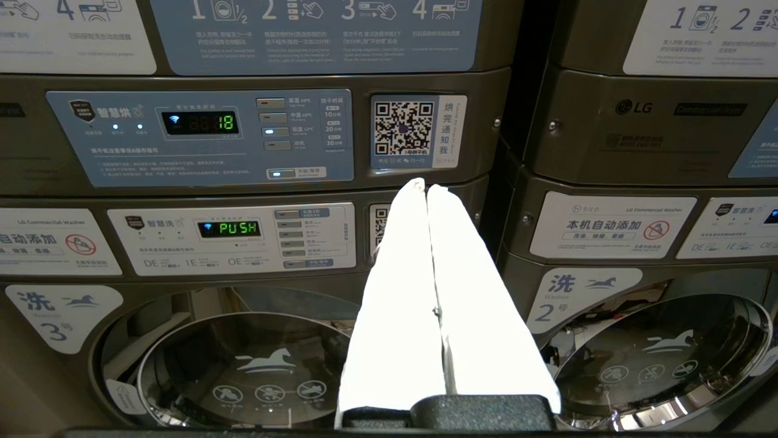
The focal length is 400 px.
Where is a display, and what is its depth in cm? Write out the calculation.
Pixel: (201, 122)
Endpoints: (164, 123), (237, 122)
Size in pixels = sqrt((237 - 164)^2 + (123 - 122)^2) = 73 px
True size ≈ 6.9 cm
Distance = focal length * true size / size in pixels = 400 * 6.9 / 73 = 37.8 cm
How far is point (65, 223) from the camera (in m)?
0.452
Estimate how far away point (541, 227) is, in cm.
52.2
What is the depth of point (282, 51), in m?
0.354
